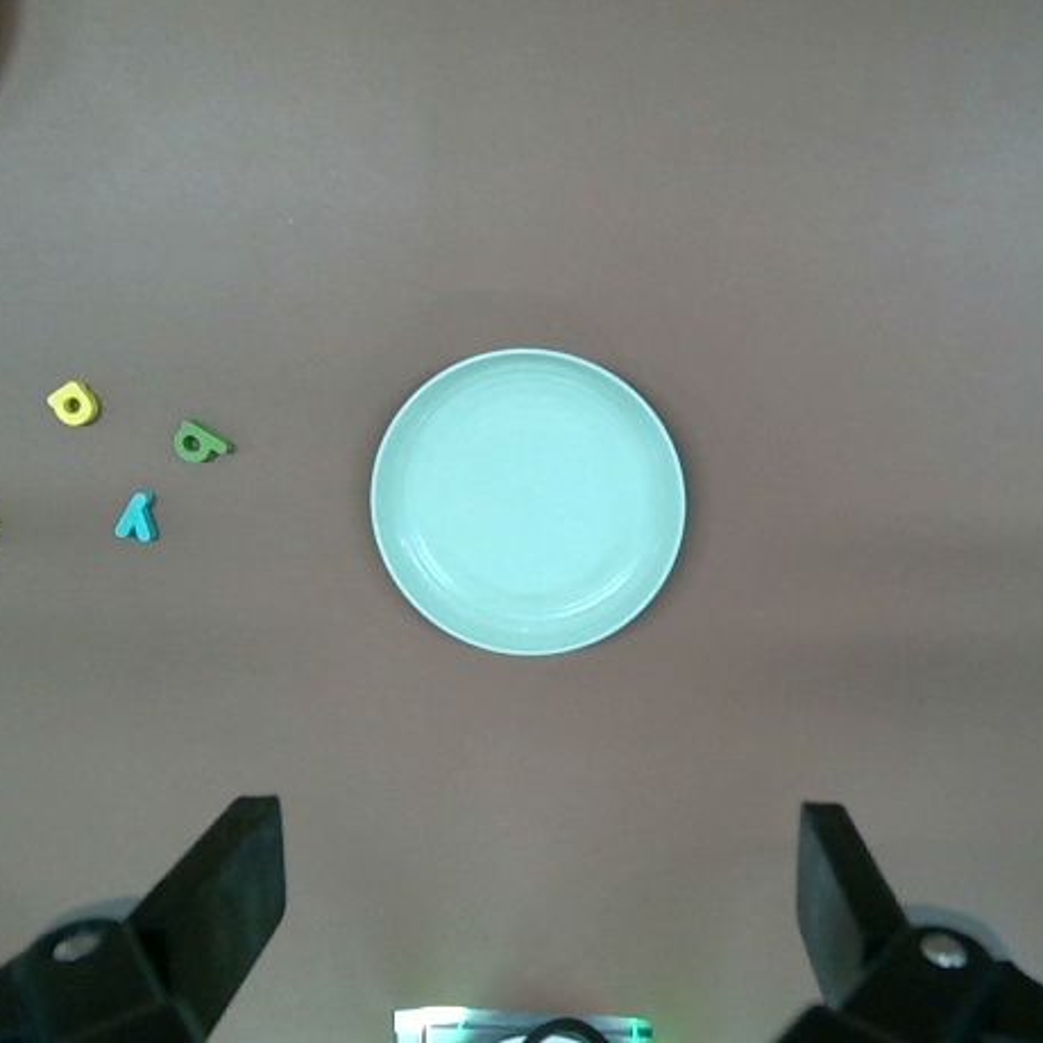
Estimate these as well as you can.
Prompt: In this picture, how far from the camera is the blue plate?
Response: 573 millimeters

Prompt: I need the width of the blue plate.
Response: 197 millimeters

